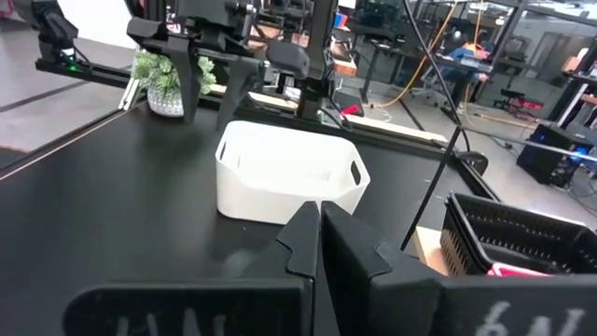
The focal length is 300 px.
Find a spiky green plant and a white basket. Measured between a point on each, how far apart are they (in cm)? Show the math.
Spiky green plant: at (154, 71), depth ≈ 59.9 cm
White basket: at (284, 167), depth ≈ 50.7 cm
Offset across the image ≈ 32.4 cm
Depth offset = 59.9 - 50.7 = 9.2 cm
Distance = √(offset across the image² + depth offset²) = √(32.4² + 9.2²) = 33.7 cm
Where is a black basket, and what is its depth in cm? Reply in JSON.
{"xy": [494, 232], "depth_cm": 34.8}
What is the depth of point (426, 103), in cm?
447.0
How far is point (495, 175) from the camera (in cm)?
292.9
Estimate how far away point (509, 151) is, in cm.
365.8
